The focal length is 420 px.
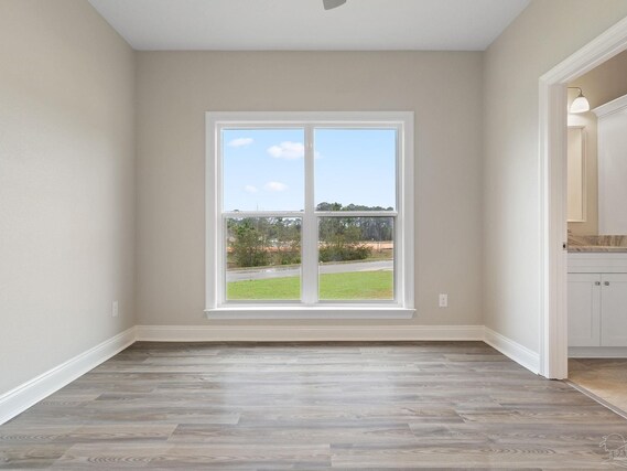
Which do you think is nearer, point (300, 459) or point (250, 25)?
point (300, 459)

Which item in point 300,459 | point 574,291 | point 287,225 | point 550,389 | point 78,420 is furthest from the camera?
point 287,225

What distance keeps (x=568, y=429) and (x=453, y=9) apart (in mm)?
2942

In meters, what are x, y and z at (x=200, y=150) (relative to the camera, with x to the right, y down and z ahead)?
(-1.07, -0.80, 3.90)

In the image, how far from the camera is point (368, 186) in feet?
13.3

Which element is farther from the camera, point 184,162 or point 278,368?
point 184,162

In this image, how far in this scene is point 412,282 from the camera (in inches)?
155

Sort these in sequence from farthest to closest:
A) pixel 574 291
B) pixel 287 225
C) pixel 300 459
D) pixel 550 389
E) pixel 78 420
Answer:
pixel 287 225 → pixel 574 291 → pixel 550 389 → pixel 78 420 → pixel 300 459

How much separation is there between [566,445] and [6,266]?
302 centimetres

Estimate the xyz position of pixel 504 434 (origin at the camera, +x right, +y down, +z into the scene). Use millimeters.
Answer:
(962, 1001, 2108)

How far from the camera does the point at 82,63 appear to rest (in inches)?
118

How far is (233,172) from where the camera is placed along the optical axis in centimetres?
404

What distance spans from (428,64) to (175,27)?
7.48ft

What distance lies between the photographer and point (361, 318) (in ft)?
12.9

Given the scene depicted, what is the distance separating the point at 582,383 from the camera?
2.85 metres

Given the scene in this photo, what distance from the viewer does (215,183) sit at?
3928mm

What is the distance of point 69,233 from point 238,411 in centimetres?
169

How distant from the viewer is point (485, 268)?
3928 millimetres

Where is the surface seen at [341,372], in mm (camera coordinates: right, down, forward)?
(200, 998, 3036)

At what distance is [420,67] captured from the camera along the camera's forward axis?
3923 millimetres

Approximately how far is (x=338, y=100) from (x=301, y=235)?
4.34 feet

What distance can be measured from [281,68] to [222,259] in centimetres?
190
